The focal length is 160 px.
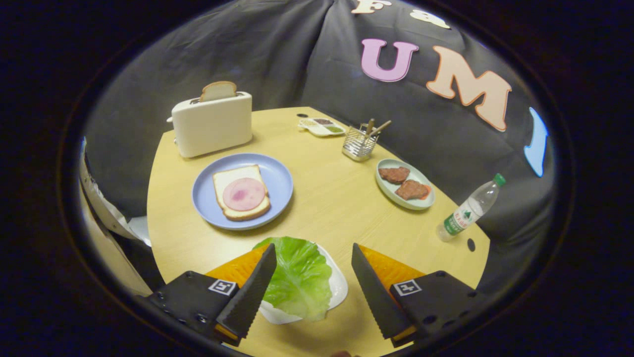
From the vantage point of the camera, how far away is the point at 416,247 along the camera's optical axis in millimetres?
291

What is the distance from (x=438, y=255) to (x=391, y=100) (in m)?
0.673

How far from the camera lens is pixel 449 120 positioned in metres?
0.414

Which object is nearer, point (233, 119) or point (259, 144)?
point (233, 119)

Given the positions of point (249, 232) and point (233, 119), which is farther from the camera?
point (233, 119)

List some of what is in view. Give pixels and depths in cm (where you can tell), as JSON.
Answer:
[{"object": "green lettuce leaf", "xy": [300, 275], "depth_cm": 19.6}, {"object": "small divided dish", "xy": [321, 126], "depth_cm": 61.0}, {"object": "small white tray", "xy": [339, 288]}, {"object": "plastic water bottle", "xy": [469, 208]}, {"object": "cream toaster", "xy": [211, 125], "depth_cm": 31.3}, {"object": "wire caddy", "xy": [359, 143]}]

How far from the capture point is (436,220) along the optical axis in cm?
36.3

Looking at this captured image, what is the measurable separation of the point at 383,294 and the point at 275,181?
1.034ft

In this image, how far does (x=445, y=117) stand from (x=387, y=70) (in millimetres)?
337

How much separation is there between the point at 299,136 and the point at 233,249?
454mm

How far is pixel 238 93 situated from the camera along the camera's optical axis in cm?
35.0

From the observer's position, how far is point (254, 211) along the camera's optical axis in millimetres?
263

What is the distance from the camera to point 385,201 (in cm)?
38.4

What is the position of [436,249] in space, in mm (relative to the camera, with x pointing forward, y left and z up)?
(289, -279, -180)

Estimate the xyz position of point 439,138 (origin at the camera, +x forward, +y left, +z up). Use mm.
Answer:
(482, -458, 205)

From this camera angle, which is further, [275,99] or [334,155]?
[275,99]

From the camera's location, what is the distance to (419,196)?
1.309ft

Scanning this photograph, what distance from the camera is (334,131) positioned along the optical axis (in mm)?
599
